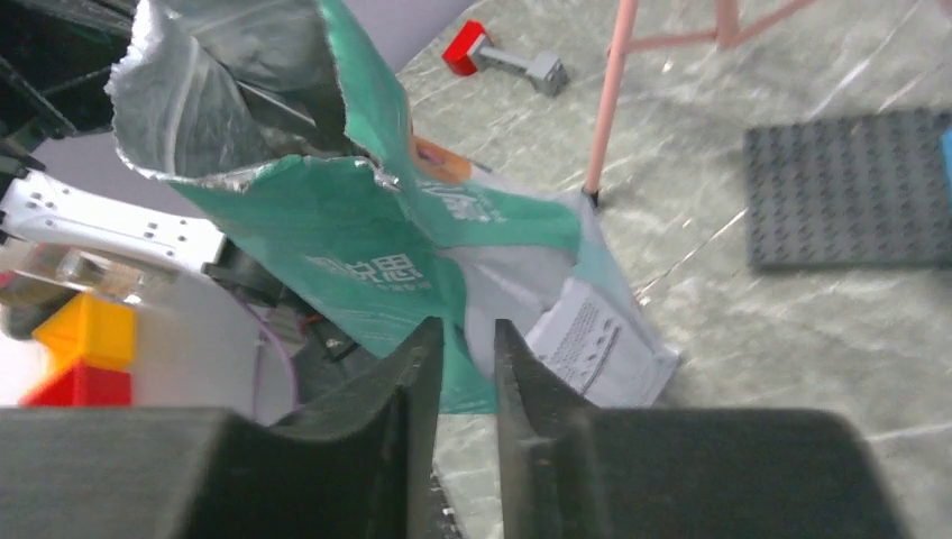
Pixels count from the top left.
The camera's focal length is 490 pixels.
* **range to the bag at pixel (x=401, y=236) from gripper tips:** 4 cm
